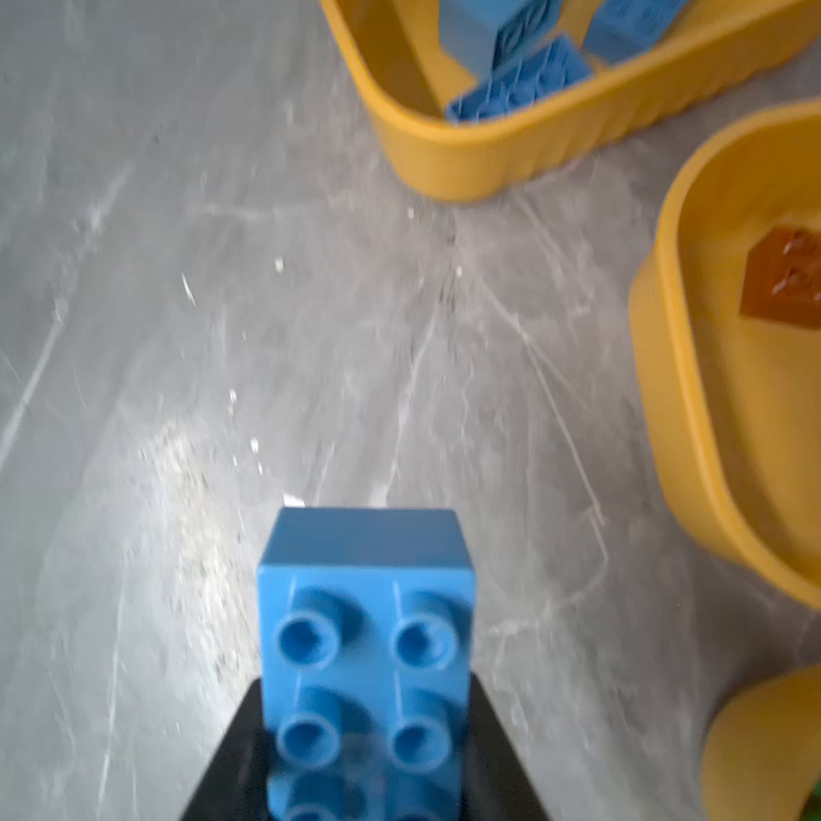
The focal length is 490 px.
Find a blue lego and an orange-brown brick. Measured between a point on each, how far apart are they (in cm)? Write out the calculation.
Blue lego: pixel (362, 575), depth ≈ 6.9 cm
Orange-brown brick: pixel (799, 278), depth ≈ 20.3 cm
Offset in the image plane ≈ 19.7 cm
Depth offset = 20.3 - 6.9 = 13.4 cm
Total distance = √(offset in the image plane² + depth offset²) = √(19.7² + 13.4²) = 23.8 cm
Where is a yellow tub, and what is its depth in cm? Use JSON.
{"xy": [730, 36], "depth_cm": 18.0}
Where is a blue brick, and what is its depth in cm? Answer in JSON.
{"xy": [612, 42], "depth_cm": 23.7}
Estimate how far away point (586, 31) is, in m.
0.253
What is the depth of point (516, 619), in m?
0.219
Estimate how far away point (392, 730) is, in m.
0.069
